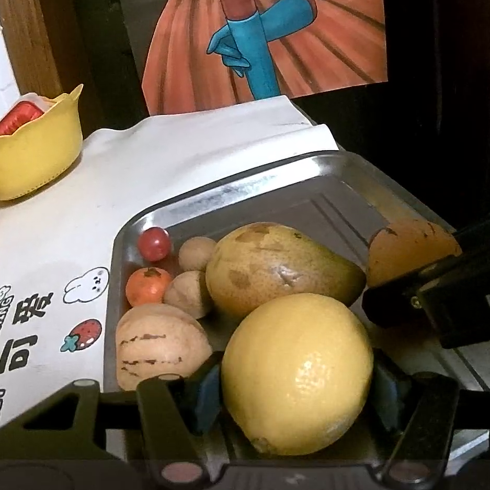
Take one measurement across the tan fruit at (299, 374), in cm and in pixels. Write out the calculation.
Actual size: about 5.0 cm
Edge pixels: (221, 374), (371, 374)
Apparent size = 371 - 221 = 150 px
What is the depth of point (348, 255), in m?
0.234
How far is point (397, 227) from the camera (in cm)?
17.2
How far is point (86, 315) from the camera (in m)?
0.229
